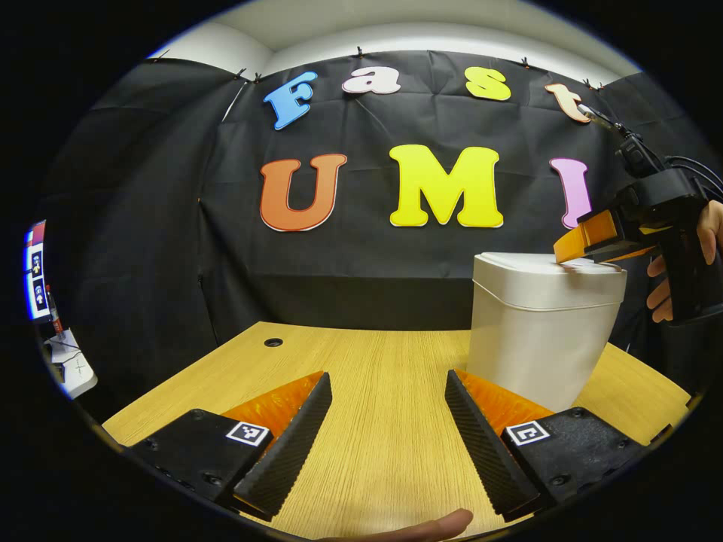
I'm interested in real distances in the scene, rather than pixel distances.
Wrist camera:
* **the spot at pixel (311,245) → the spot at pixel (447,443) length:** 696 mm.
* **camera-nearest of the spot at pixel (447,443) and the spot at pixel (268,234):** The spot at pixel (447,443).
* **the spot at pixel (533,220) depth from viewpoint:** 641 mm.
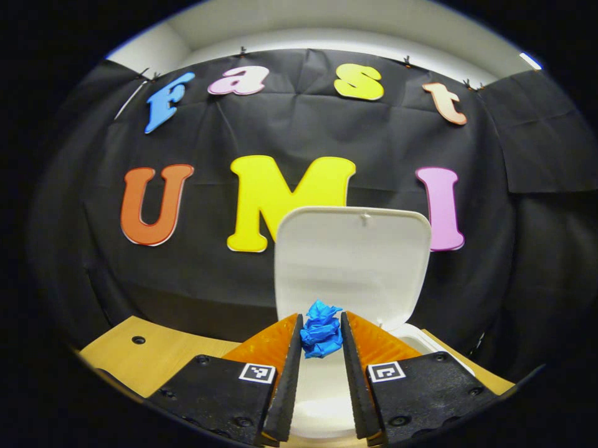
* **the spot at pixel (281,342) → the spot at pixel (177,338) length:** 641 mm.
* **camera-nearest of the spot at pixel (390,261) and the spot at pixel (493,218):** The spot at pixel (390,261).
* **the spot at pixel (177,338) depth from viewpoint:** 458 mm.
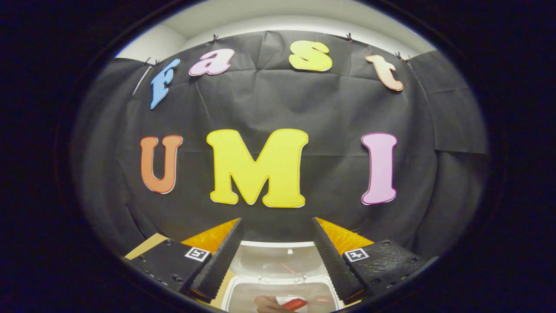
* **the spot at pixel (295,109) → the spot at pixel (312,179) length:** 275 mm.
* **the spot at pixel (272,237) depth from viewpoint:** 460 mm.
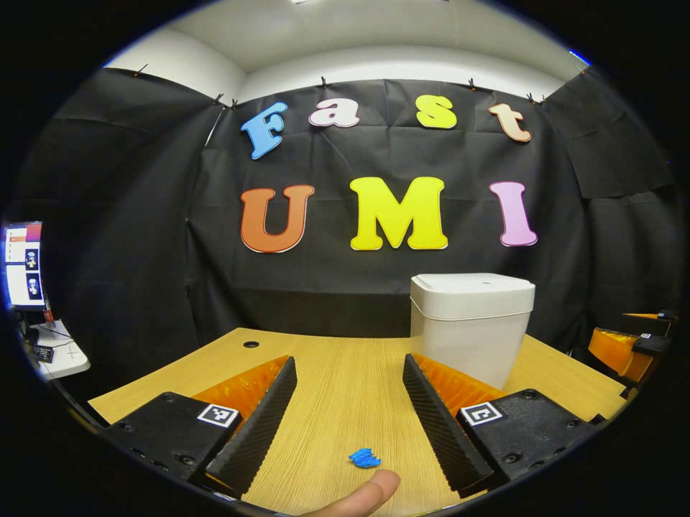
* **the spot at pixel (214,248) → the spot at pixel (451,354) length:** 934 mm.
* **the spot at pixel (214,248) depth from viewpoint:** 859 mm.
